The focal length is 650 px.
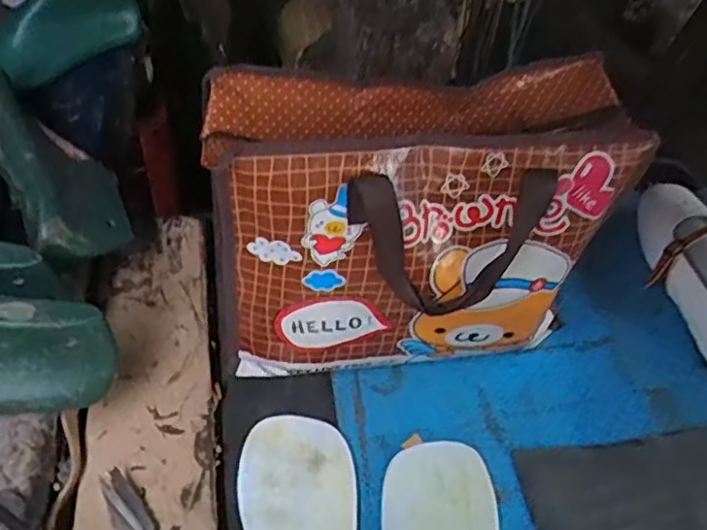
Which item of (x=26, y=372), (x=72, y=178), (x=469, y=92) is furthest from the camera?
(x=72, y=178)

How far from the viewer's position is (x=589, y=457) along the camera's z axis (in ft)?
1.842

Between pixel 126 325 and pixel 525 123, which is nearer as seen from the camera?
pixel 525 123

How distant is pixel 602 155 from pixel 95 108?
530 millimetres

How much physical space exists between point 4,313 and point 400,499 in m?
0.323

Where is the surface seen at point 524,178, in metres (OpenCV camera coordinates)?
(0.125, -0.063, 0.471)

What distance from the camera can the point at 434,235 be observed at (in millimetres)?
486

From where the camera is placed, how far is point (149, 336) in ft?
1.909

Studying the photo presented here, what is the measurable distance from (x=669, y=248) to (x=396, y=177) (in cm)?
36.9

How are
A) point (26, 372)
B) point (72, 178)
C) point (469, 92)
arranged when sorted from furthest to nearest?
point (72, 178) > point (469, 92) > point (26, 372)

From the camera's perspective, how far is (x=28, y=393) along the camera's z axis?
0.459 metres

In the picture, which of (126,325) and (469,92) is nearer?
(469,92)

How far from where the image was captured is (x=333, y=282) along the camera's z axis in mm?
485

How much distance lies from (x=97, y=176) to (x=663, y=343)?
0.573 meters

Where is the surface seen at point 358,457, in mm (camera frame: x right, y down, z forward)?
(5, 163, 548)

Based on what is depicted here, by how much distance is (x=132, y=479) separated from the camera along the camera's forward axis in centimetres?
49.7

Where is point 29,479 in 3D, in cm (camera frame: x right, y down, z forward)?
(-22.4, 14.8, 45.2)

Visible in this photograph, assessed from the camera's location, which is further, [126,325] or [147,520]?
[126,325]

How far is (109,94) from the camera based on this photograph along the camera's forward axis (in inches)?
28.83

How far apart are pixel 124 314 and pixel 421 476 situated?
0.301 m

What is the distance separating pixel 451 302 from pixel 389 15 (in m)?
0.263

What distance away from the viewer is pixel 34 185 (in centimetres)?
55.2

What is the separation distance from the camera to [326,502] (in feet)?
1.697
